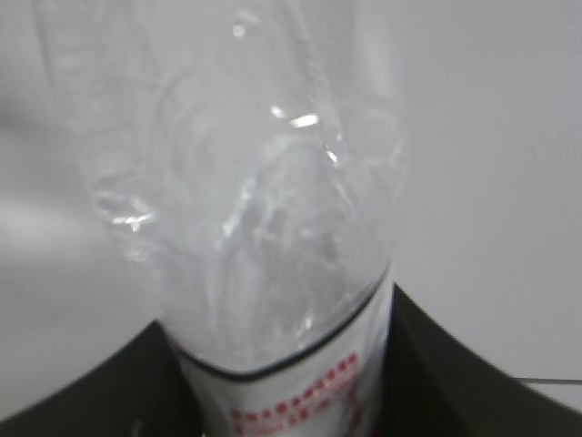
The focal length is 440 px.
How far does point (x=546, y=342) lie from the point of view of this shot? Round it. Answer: 27 centimeters
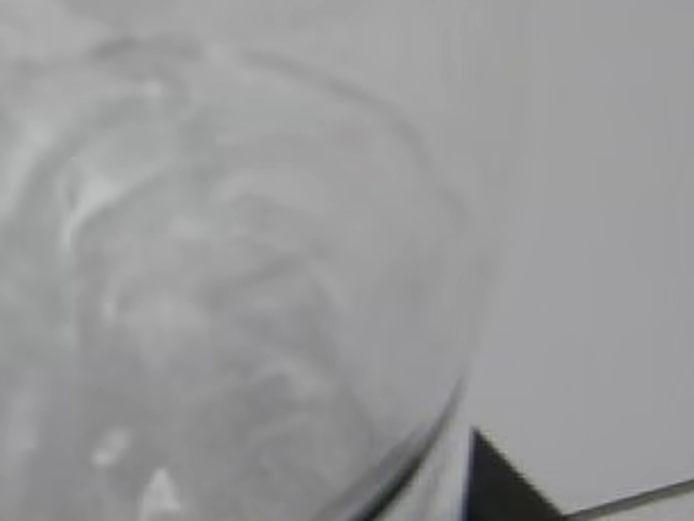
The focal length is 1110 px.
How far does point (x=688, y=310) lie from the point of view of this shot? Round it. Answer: 29 centimeters
